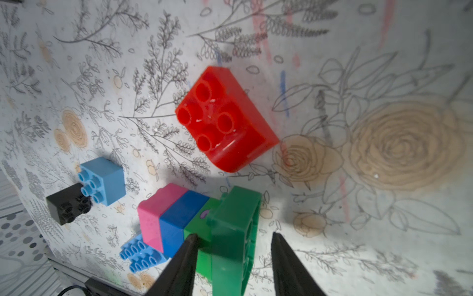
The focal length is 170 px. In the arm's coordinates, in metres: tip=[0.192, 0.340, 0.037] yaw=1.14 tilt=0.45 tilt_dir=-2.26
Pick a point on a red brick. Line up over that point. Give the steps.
Red brick: pixel (222, 118)
Going straight down, the gripper lands at: (235, 242)
Error right in the picture ≈ -0.006 m
Error up in the picture ≈ 0.066 m
Picture right, in the arm's axes = (cos(yaw), sin(yaw)) = (cos(1.14), sin(1.14)) = (0.418, 0.909)
Picture up, in the arm's axes = (-sin(yaw), cos(yaw)) = (-0.909, 0.418)
Move = error right × picture right + error up × picture up = -0.006 × (0.418, 0.909) + 0.066 × (-0.909, 0.418) = (-0.063, 0.022) m
New position = tip + move = (0.192, 0.340) + (-0.063, 0.022) = (0.129, 0.362) m
Length of the move = √((-0.063)² + 0.022²) = 0.067 m
Lined up before moving (within 0.02 m)? 0.067 ≥ 0.02, so no
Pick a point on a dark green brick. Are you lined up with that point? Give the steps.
Dark green brick: pixel (235, 225)
Going straight down, the gripper lands at: (235, 242)
Error right in the picture ≈ 0.003 m
Error up in the picture ≈ 0.016 m
Picture right, in the arm's axes = (cos(yaw), sin(yaw)) = (cos(1.14), sin(1.14)) = (0.418, 0.909)
Picture up, in the arm's axes = (-sin(yaw), cos(yaw)) = (-0.909, 0.418)
Move = error right × picture right + error up × picture up = 0.003 × (0.418, 0.909) + 0.016 × (-0.909, 0.418) = (-0.013, 0.009) m
New position = tip + move = (0.192, 0.340) + (-0.013, 0.009) = (0.179, 0.349) m
Length of the move = √((-0.013)² + 0.009²) = 0.016 m
Lined up (within 0.02 m)? 0.016 < 0.02, so yes
